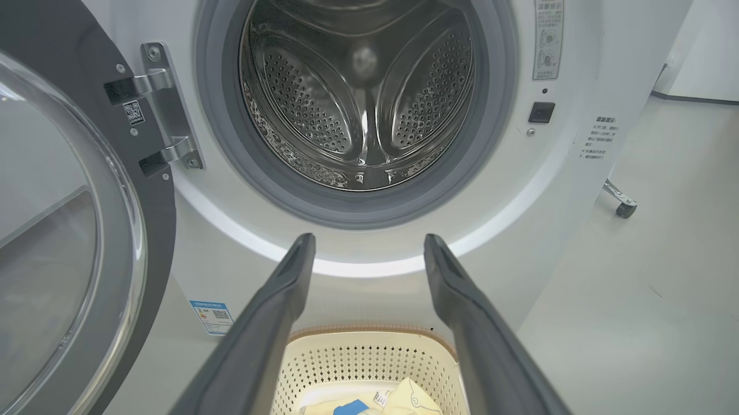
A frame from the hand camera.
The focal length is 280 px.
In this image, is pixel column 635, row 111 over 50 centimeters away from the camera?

No.

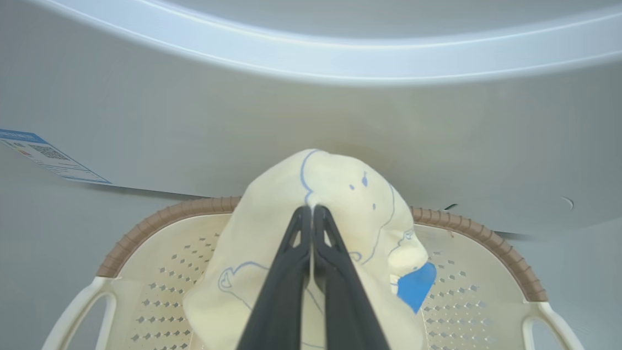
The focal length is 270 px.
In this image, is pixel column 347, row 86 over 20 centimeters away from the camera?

No.

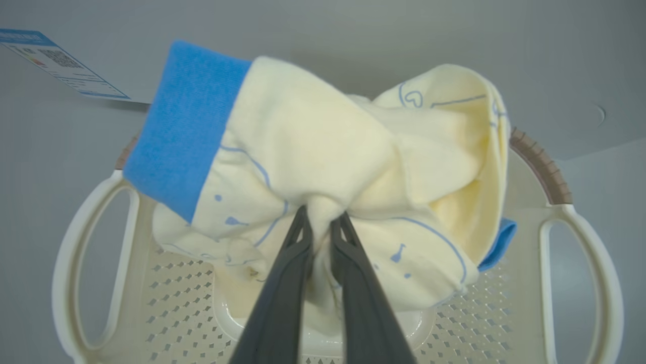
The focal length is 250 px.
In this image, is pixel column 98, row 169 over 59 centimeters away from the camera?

No.

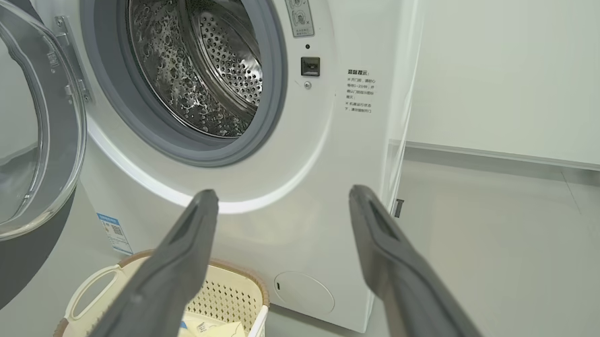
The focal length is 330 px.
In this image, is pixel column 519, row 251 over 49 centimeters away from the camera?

Yes.

